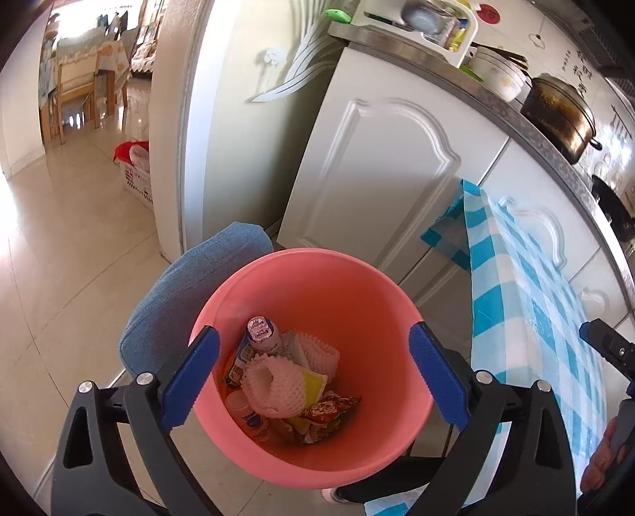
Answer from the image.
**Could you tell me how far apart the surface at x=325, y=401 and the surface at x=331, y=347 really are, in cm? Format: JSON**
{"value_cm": 8.2}

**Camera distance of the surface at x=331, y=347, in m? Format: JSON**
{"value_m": 0.341}

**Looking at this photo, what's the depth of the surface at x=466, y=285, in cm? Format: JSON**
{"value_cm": 57.6}

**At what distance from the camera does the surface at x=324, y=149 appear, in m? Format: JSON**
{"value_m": 0.557}

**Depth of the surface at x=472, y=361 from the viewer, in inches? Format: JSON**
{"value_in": 7.3}

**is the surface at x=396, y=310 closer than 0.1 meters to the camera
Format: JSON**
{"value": false}

